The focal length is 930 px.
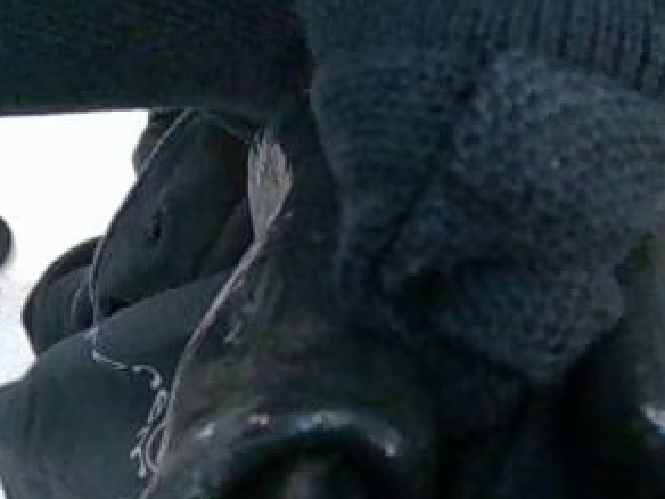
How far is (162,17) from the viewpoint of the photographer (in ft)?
0.289

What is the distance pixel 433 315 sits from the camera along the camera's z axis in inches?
2.31

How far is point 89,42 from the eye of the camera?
91mm

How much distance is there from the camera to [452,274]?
5.8cm

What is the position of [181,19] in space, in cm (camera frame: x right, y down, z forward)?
(-1.4, -2.1, 8.8)

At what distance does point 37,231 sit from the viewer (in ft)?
2.847

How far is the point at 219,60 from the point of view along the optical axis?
0.091 metres

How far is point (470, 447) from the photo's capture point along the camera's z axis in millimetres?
60

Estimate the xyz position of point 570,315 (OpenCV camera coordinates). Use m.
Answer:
(0.015, 0.004, 0.057)

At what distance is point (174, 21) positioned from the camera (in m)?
0.088

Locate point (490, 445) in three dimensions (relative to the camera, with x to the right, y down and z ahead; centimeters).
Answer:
(1.0, 1.3, 6.0)

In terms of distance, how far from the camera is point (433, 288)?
5.8 centimetres
